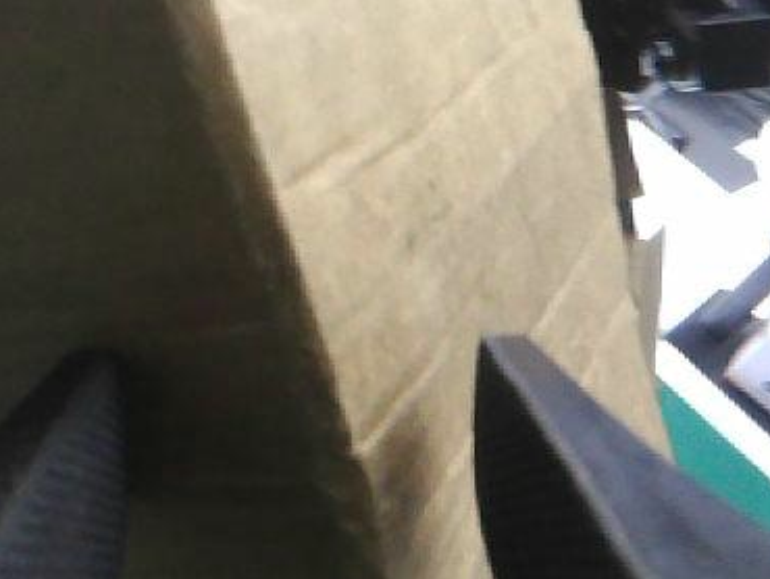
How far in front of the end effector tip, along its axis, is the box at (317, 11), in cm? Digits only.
1.9
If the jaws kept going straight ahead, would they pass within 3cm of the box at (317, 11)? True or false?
false
